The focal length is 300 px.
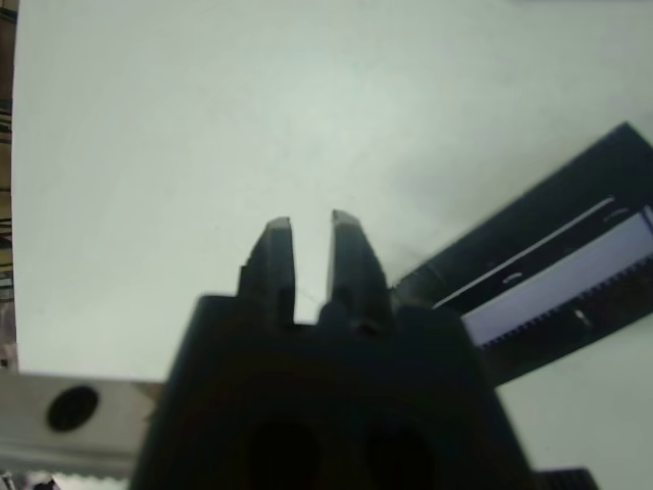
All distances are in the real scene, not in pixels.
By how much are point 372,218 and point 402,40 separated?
87 mm

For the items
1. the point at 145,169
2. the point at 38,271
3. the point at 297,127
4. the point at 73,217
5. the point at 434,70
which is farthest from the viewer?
the point at 38,271

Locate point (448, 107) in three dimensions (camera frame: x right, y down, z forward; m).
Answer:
(0.064, -0.063, 0.137)

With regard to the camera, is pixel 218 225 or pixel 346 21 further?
pixel 218 225

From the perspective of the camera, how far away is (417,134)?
0.14 metres

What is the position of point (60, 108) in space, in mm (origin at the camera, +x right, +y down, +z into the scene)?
(-276, -153, 330)

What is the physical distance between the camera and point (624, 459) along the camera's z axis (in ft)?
0.37

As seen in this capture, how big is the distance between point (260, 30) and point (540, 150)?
0.17 metres

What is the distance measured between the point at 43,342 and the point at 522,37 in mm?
605

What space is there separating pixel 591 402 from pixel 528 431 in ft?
0.09

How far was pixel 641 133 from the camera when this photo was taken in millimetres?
105

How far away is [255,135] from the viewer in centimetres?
19.6

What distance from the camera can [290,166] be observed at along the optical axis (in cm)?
18.4

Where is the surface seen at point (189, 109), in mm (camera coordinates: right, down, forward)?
(-89, -103, 226)

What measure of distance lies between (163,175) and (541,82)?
9.78 inches

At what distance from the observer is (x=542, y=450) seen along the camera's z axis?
13.0 centimetres

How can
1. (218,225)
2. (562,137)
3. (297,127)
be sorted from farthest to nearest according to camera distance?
(218,225), (297,127), (562,137)

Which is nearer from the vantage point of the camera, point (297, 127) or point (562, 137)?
point (562, 137)

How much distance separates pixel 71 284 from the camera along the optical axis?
35.8cm

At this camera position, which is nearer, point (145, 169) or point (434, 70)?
point (434, 70)

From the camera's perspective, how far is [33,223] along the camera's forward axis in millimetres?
401

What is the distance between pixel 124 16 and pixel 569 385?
39.5cm

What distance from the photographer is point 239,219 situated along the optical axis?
0.688 ft
